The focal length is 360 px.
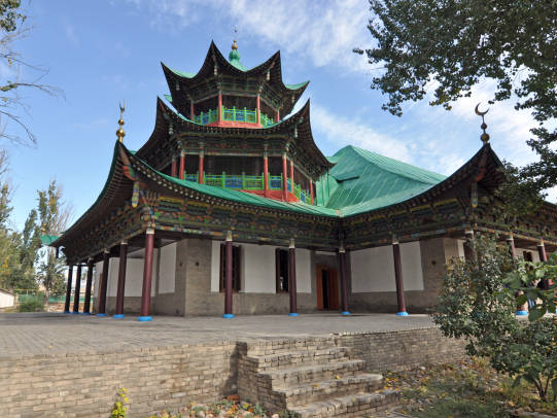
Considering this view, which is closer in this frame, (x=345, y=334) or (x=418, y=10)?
(x=345, y=334)

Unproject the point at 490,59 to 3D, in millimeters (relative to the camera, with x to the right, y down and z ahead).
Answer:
(5269, -3725, 9085)

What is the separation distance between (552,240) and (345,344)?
48.3ft

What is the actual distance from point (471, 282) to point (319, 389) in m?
3.19

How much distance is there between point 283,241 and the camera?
1412 centimetres

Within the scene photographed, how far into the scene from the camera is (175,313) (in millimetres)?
12580

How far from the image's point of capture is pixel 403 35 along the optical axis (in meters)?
9.10

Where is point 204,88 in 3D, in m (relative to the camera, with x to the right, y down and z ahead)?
(-3.94, -6.42, 19.20)

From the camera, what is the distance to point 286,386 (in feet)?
15.1

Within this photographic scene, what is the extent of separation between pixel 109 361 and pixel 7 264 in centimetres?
3802

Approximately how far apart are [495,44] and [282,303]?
10975 mm

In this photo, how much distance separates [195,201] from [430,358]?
8.02 m

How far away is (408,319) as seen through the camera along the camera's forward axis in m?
10.6

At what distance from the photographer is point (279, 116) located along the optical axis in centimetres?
2102

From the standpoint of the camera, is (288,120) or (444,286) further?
(288,120)

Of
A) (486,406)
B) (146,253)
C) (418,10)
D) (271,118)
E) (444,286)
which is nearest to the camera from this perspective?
(486,406)

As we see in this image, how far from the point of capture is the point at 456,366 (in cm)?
783

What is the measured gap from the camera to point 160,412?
4318mm

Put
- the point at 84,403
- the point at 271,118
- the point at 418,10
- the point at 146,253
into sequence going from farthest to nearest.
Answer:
1. the point at 271,118
2. the point at 146,253
3. the point at 418,10
4. the point at 84,403

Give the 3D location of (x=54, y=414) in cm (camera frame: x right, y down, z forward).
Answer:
(-234, 214, 375)

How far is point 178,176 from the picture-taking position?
55.0 feet

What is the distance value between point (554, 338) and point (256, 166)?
1414cm

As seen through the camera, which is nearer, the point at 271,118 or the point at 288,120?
the point at 288,120
